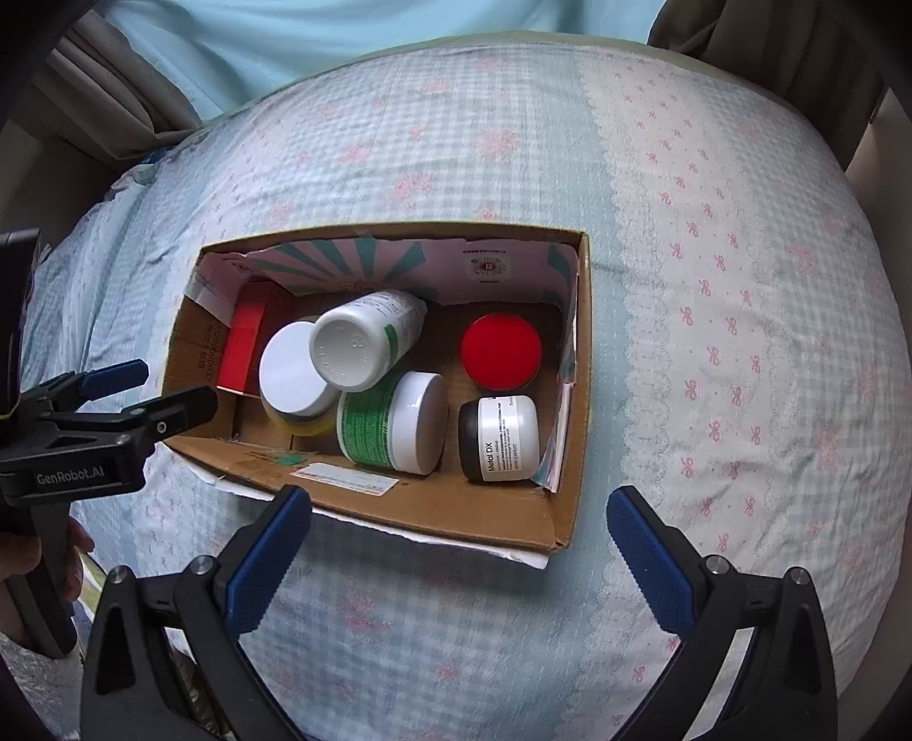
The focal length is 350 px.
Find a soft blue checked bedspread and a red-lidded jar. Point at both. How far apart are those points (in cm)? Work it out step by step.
Soft blue checked bedspread: at (741, 342), depth ≈ 21.8 cm
Red-lidded jar: at (500, 349), depth ≈ 21.8 cm
Difference in the image plane ≈ 21.1 cm
Depth difference = 21.8 − 21.8 = 0.0 cm
Distance = √(difference in the image plane² + depth difference²) = √(21.1² + 0.0²) = 21.1 cm
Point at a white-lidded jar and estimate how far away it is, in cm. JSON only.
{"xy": [294, 371], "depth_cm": 22.6}
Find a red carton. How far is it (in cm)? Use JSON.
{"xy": [243, 348], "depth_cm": 26.1}
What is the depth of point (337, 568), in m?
0.254
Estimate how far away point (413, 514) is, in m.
0.166
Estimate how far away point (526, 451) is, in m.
0.198
